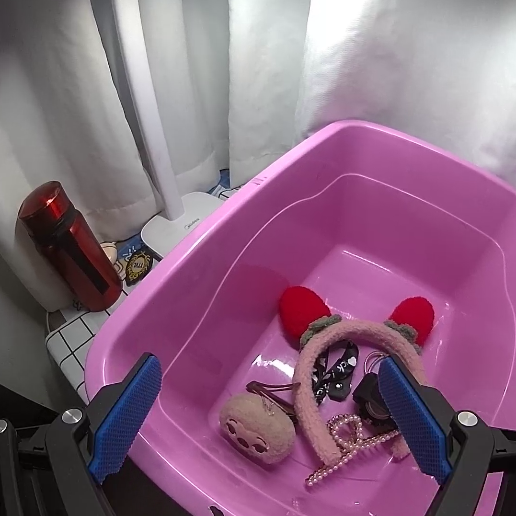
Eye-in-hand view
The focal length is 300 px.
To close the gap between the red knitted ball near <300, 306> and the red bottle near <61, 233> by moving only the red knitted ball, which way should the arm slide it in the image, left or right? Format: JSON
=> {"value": "left"}
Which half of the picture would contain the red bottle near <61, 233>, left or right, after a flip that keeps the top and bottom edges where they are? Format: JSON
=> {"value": "right"}
